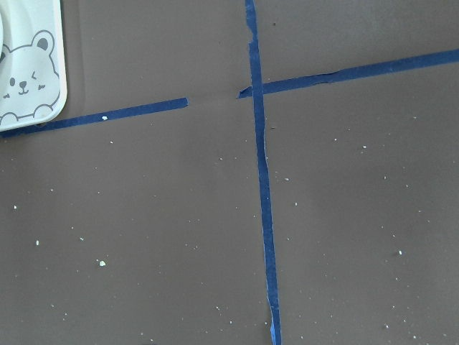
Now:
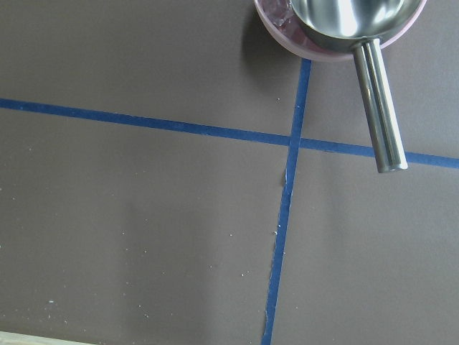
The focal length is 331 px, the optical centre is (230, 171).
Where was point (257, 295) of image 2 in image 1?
out of view
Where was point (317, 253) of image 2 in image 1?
out of view
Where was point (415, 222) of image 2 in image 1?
out of view
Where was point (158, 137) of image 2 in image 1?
out of view
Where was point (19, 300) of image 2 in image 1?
[445, 319]
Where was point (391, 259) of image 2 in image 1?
out of view
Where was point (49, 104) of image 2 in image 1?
[429, 54]
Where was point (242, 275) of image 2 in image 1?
out of view
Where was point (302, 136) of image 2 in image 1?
out of view
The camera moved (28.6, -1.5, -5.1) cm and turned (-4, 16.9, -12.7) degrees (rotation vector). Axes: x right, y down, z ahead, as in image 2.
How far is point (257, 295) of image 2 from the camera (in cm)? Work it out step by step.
In image 1: out of view, so can't triangulate
Depth: about 34.5 cm
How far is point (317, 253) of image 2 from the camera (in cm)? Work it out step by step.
In image 1: out of view, so can't triangulate
Depth: about 34.2 cm
